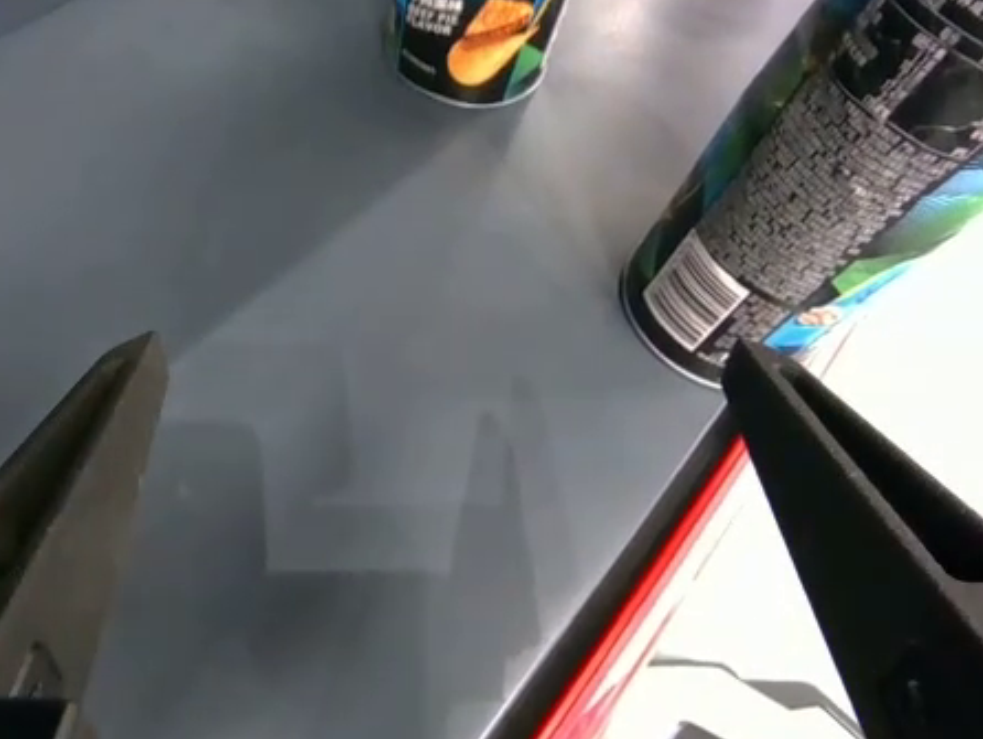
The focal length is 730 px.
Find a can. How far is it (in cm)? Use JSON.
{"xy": [929, 84], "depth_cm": 14.0}
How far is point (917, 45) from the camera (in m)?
0.14
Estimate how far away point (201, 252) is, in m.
0.23
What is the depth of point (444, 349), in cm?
22.7
